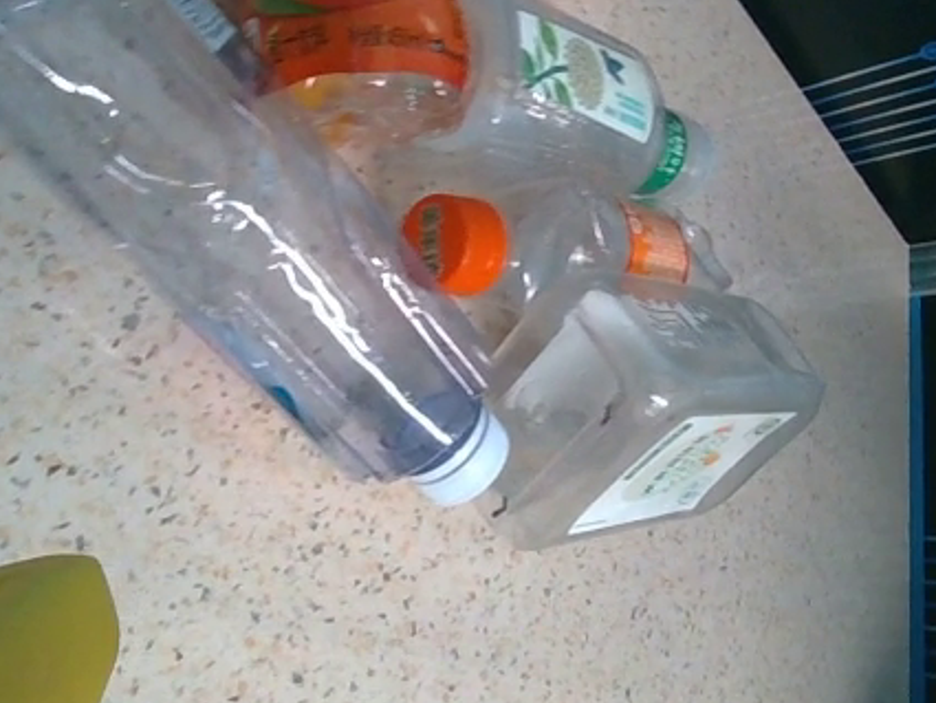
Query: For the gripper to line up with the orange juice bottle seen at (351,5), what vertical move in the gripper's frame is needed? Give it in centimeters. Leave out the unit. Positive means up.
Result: +3.9
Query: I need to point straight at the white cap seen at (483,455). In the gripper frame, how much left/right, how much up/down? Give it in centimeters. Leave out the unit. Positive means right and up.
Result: [-1.6, -8.3]
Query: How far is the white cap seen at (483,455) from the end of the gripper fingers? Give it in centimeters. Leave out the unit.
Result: 15.8
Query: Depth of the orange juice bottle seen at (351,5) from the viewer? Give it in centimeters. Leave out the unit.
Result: 21.5
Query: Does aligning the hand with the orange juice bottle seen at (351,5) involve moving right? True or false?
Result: False
